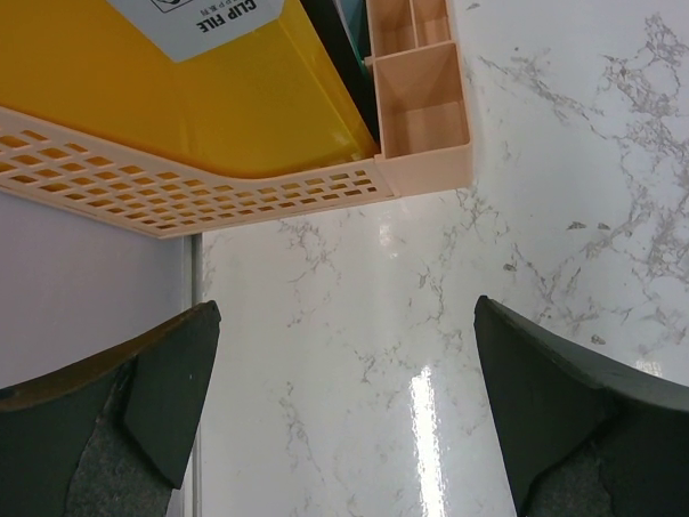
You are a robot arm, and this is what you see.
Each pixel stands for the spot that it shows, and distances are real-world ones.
The distance of the point at x=207, y=71 from the point at x=447, y=86 is about 23 cm.
Of the point at x=658, y=74 and the point at x=124, y=122, the lower depth value goes to the point at x=124, y=122.
Looking at the point at x=80, y=322 and the point at x=172, y=419, the camera sits closer to the point at x=172, y=419.
A straight line from the point at x=80, y=322 to the point at x=658, y=74 would be 52 cm long.
A string stretched from the point at x=124, y=122 to the point at x=172, y=419 would measure 20 cm.
Of the two, the point at x=207, y=71 and the point at x=447, y=86, the farther is the point at x=447, y=86.
As far as I can tell, the point at x=590, y=144 is 37 cm from the camera.
